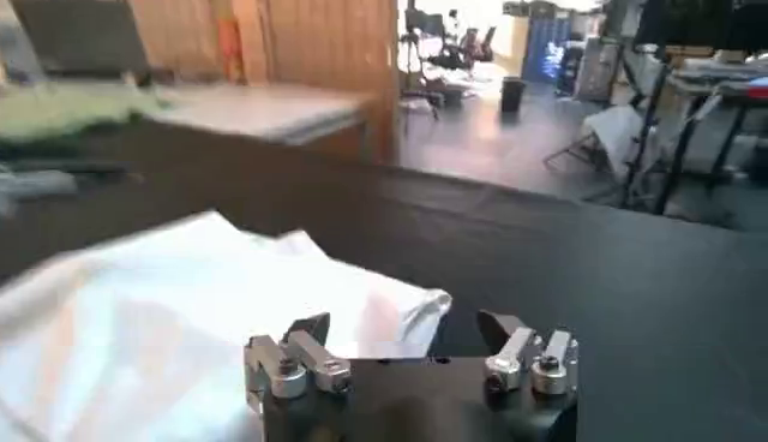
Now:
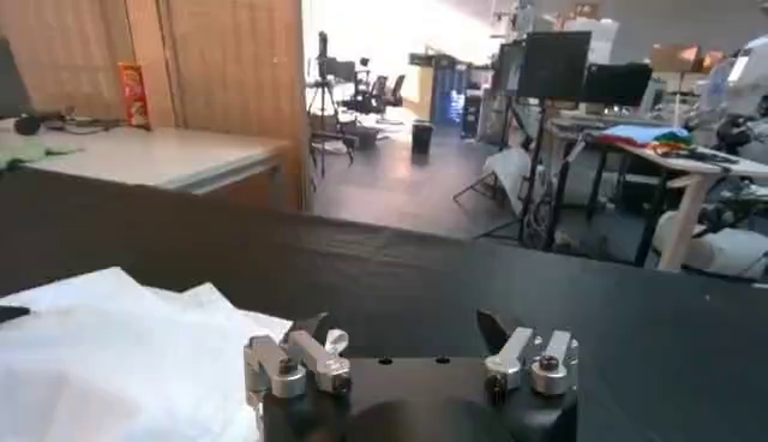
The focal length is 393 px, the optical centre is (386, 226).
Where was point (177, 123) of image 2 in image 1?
[270, 77]
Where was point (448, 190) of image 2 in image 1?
[539, 152]
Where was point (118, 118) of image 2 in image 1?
[217, 72]
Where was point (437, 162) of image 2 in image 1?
[528, 122]
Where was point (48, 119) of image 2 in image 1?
[159, 73]
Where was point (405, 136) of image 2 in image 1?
[493, 94]
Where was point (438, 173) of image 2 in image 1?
[529, 134]
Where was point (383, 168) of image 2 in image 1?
[469, 128]
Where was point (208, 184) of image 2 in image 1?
[300, 136]
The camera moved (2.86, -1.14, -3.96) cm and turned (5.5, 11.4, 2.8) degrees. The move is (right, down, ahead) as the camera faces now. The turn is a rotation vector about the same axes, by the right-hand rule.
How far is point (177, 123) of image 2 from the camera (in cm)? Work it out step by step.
Match in image 1: (270, 77)
Lens distortion: small
Corrected for the turn = (270, 77) rotated by (-5.5, -11.4, -2.8) degrees = (177, 116)
Disparity in y = 116 - 123 = -7 px, too small to triangulate
Depth by eye: about 156.7 cm
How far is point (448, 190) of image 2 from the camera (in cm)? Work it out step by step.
Match in image 1: (539, 152)
Lens distortion: small
Corrected for the turn = (539, 152) rotated by (-5.5, -11.4, -2.8) degrees = (450, 188)
Disparity in x = 450 - 448 = 2 px, too small to triangulate
Depth by eye: about 393.2 cm
